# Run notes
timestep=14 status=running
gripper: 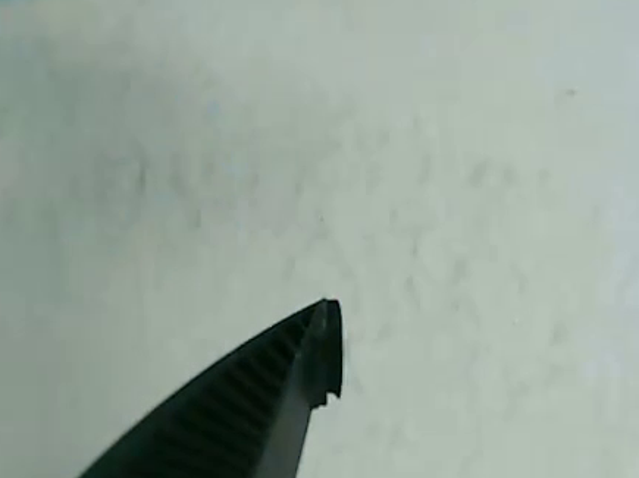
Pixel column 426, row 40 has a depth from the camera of 37.1 cm.
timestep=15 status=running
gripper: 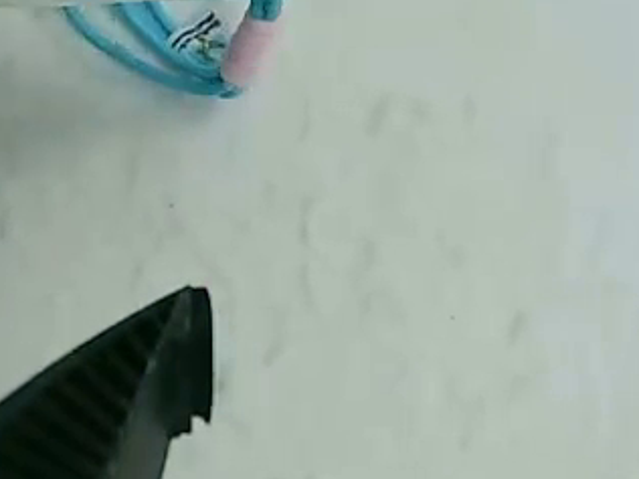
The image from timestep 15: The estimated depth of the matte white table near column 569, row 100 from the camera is 36.6 cm.
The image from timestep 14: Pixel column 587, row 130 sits 35.8 cm from the camera.
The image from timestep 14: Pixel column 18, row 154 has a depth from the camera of 34.8 cm.
